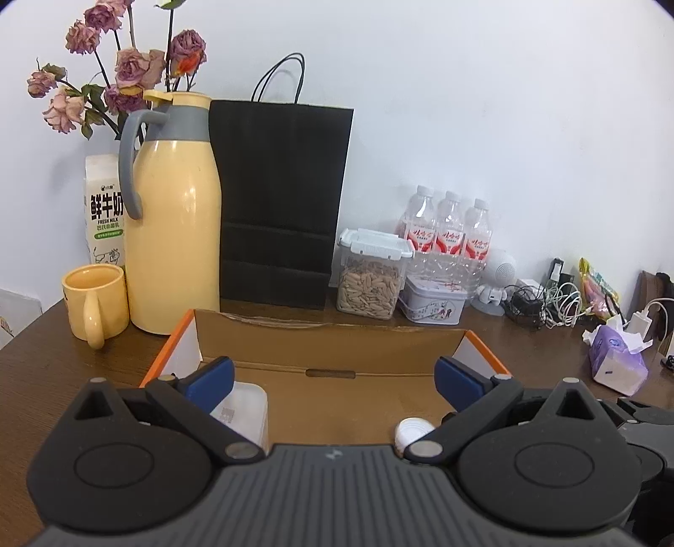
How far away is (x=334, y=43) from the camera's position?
0.472 m

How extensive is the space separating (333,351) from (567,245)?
0.693 meters

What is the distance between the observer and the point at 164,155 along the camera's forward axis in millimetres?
310

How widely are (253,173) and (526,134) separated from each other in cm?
58.3

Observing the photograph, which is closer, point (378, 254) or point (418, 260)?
point (378, 254)

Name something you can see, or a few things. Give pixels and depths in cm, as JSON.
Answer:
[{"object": "white container", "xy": [242, 410], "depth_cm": 18.6}]

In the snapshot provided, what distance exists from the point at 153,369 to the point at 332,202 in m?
0.348

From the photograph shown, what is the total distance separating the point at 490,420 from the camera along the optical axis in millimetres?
70

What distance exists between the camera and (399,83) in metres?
0.509

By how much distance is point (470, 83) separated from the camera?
509mm

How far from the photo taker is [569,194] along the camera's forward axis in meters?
0.602

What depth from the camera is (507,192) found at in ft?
1.957

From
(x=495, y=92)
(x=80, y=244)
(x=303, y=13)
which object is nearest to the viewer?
(x=303, y=13)

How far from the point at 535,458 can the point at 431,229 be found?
0.561m

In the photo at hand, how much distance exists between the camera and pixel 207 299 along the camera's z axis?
409 millimetres

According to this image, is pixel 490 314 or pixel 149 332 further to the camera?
pixel 490 314

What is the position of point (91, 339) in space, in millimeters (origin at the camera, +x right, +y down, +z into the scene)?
(-281, 67, 278)

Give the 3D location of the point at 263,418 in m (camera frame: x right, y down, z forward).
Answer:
(-0.046, 0.088, 0.187)
